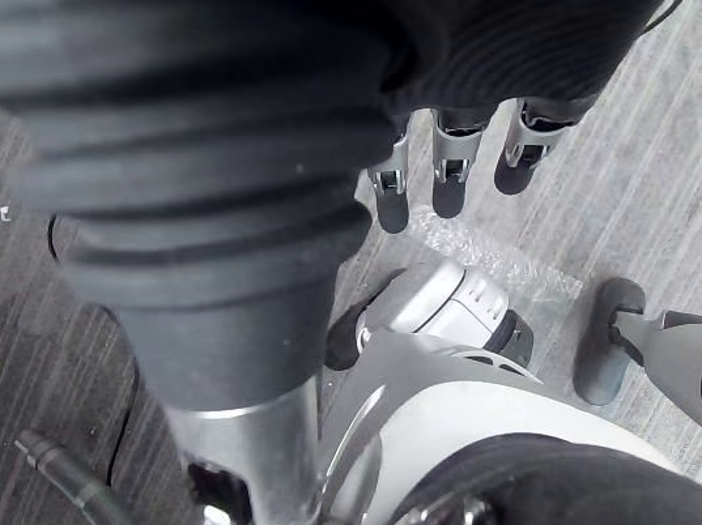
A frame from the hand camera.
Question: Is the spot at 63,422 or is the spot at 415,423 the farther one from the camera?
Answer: spot at 63,422

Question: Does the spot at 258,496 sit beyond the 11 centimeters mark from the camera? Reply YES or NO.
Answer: NO

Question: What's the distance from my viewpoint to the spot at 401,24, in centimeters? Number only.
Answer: 5.9

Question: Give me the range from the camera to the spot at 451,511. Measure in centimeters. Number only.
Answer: 8.0

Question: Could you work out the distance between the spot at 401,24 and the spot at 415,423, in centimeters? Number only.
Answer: 9.4

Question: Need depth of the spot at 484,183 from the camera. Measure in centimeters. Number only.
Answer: 61.6

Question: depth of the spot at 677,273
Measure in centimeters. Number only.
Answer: 63.0

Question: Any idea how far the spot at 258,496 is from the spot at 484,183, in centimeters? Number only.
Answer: 61.1

